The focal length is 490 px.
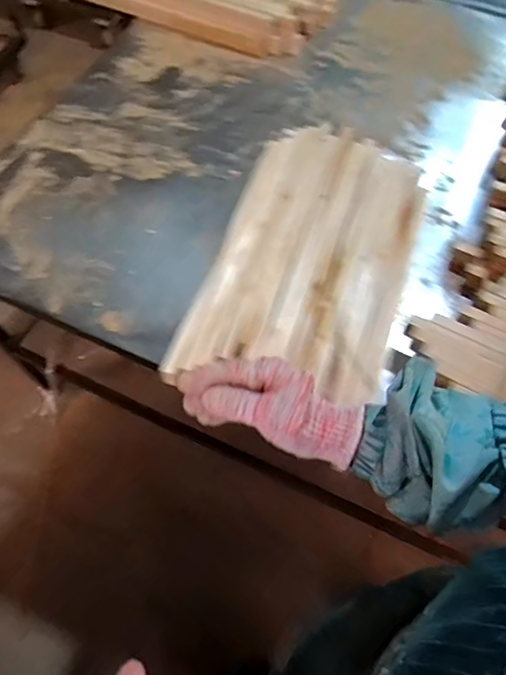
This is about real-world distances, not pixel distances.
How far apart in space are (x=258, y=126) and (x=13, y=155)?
0.48 m

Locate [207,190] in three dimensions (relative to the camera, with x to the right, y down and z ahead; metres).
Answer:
(-0.085, -0.279, 0.919)

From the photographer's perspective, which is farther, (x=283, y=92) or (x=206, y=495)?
(x=206, y=495)

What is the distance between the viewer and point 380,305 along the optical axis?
723mm

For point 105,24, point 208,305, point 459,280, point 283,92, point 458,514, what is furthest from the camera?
point 105,24

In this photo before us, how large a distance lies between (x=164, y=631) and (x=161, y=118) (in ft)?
3.73

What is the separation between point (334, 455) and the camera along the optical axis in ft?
1.36

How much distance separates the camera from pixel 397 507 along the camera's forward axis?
41.0 centimetres

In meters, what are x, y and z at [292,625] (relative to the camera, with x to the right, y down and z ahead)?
(0.084, 0.602, 1.062)

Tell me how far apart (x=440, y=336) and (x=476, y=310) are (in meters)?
0.07

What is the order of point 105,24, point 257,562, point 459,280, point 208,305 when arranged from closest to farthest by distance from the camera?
point 208,305 → point 459,280 → point 257,562 → point 105,24

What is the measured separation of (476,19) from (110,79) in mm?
836

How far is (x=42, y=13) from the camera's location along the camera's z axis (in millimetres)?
2097

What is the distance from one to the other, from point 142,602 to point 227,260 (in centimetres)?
89.4

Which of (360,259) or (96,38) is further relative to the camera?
(96,38)

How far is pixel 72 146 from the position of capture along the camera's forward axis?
3.145 ft

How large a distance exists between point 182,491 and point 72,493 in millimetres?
289

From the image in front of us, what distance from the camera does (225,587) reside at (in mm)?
1160

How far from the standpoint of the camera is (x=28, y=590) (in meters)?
1.19

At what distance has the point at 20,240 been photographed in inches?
33.41

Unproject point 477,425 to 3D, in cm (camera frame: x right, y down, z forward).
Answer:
(17.9, 7.0, 39.1)

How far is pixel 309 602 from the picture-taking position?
3.479ft

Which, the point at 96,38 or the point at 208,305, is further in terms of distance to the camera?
the point at 96,38
